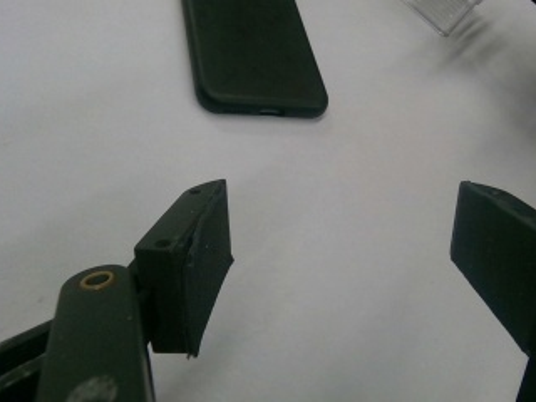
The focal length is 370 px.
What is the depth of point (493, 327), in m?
0.203
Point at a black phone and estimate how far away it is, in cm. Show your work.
Position in the image: (253, 64)
Edge pixels: (191, 58), (314, 58)
Apparent size = 314 - 191 = 123 px
Physical size ~ 7.5 cm
Depth = focal length * physical size / apparent size = 370 * 7.5 / 123 = 22.6 cm
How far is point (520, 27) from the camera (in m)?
0.403
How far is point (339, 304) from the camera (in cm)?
17.2
